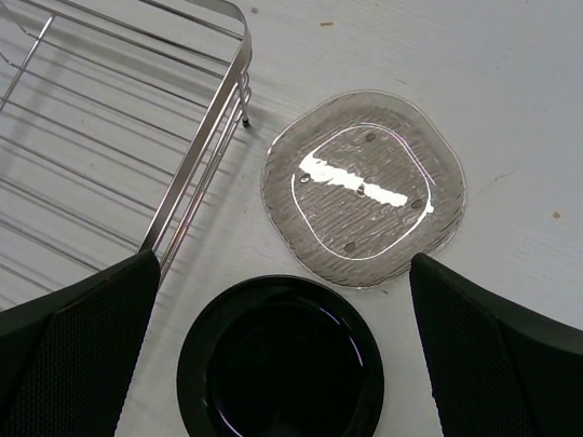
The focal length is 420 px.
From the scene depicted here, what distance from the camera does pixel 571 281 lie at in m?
0.308

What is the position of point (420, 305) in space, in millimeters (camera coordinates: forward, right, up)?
(137, 42, -28)

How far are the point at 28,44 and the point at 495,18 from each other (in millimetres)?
419

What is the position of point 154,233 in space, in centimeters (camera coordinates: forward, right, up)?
(23.6, -7.6, -0.8)

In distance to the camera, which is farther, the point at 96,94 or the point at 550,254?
the point at 96,94

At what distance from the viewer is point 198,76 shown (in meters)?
0.370

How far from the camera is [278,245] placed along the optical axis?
13.31 inches

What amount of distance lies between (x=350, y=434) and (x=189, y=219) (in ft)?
0.638

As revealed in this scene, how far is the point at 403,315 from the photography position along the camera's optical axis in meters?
0.318

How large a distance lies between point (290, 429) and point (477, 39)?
34.2cm

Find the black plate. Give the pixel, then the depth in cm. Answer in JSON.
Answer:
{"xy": [280, 371], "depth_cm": 31.1}

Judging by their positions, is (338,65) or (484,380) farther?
(338,65)

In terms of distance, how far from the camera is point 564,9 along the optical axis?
34.1cm

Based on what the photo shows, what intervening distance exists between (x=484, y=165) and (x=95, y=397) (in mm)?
313

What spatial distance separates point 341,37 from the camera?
36.0 centimetres

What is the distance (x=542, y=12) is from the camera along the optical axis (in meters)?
0.343

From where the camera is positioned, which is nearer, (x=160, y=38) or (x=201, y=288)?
(x=201, y=288)

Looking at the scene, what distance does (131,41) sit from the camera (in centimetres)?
37.9
